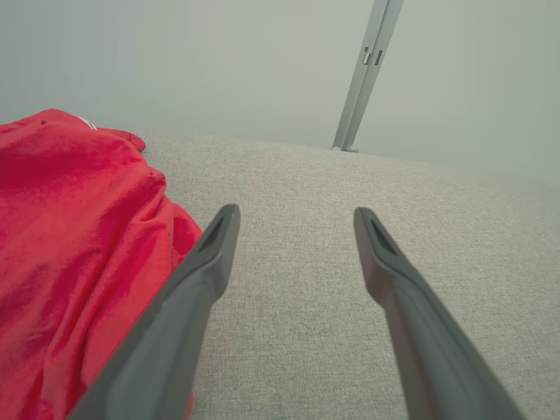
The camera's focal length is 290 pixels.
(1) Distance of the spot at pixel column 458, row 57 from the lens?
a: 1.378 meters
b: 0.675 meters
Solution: b: 0.675 meters
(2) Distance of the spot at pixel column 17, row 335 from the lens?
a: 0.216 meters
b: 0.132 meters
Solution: b: 0.132 meters
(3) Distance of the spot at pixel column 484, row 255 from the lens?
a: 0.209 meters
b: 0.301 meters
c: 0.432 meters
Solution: b: 0.301 meters
